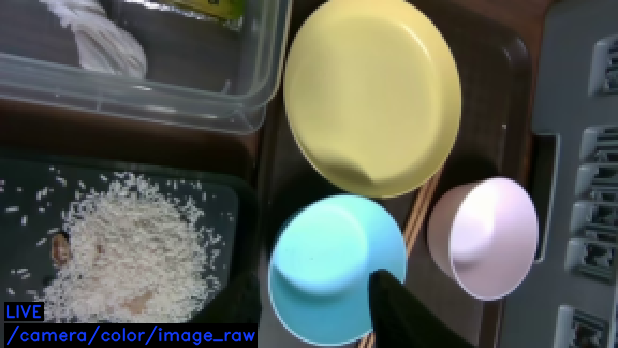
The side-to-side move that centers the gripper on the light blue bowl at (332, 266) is 0.020 meters to the right.
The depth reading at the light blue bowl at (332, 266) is 0.292 meters.
